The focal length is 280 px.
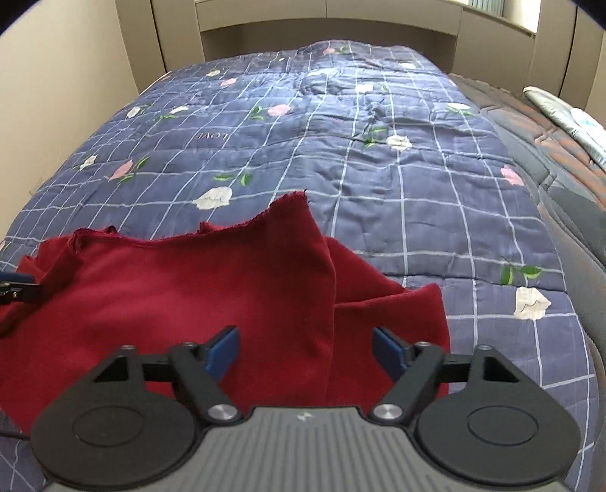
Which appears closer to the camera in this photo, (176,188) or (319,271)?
(319,271)

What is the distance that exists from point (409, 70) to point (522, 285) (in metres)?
0.67

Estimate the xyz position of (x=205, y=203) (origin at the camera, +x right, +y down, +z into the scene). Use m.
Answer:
(-0.119, -0.072, 0.315)

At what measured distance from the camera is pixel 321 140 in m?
0.36

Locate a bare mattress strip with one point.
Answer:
[538, 125]

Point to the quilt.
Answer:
(379,170)

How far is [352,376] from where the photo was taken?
0.530 ft

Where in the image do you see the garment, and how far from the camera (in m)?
[189, 288], 0.221 m

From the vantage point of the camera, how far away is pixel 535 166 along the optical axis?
403mm

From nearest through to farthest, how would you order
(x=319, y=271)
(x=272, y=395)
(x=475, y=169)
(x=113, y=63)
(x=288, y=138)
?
(x=272, y=395) → (x=319, y=271) → (x=475, y=169) → (x=288, y=138) → (x=113, y=63)

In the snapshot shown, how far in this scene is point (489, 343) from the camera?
0.18 meters

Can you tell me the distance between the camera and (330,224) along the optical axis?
10.69 inches

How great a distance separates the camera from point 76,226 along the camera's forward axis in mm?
313

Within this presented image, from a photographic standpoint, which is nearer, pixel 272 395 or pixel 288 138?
pixel 272 395

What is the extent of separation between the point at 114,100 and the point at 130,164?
1452mm

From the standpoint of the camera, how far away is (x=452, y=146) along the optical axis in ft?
1.17

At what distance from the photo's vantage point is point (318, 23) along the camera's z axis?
128.5 cm

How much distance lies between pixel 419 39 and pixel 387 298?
6.440 feet

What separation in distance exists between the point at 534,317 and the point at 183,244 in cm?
33.9

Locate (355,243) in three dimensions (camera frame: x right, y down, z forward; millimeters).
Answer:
(46, -19, 256)
